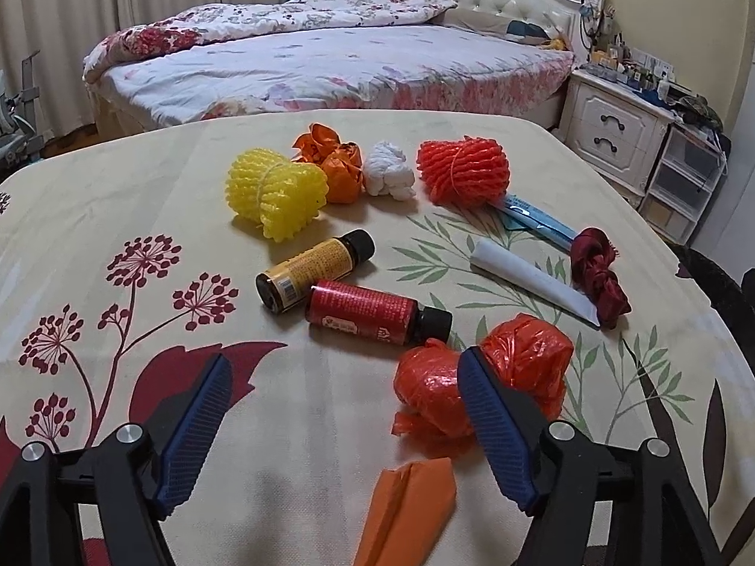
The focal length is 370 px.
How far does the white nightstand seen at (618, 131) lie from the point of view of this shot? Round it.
125 centimetres

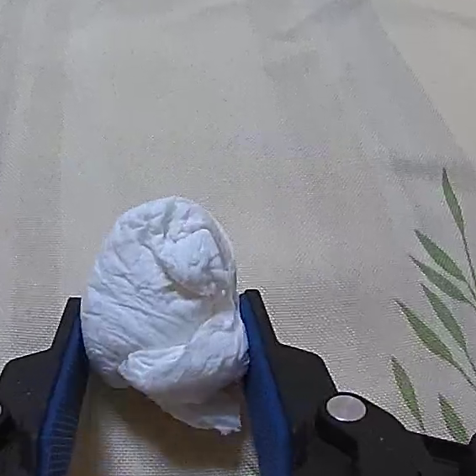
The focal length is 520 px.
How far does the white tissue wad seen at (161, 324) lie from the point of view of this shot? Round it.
10 centimetres

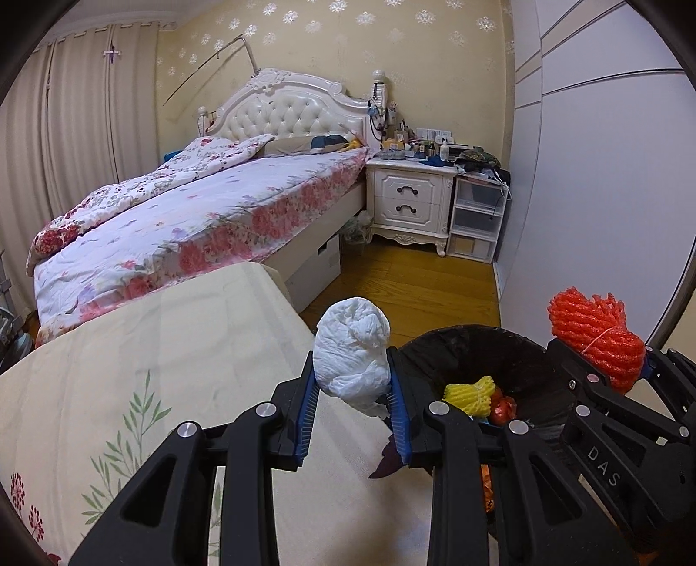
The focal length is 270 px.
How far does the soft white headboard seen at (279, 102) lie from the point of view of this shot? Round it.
168 centimetres

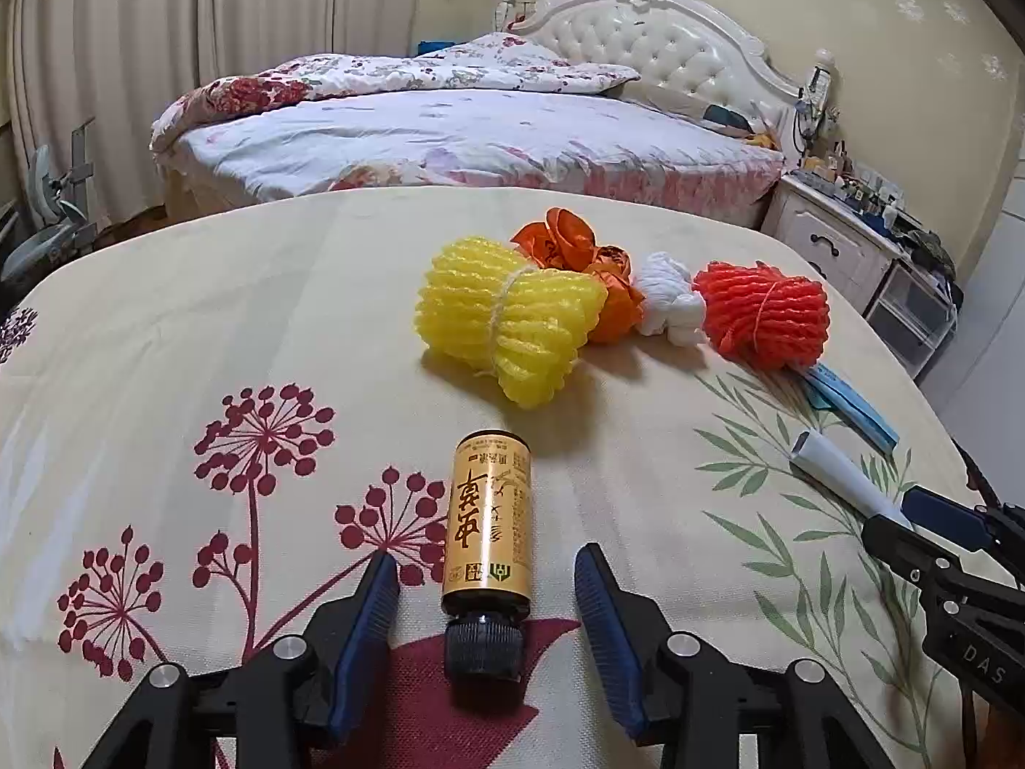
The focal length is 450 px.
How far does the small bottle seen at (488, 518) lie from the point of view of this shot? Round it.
11 centimetres

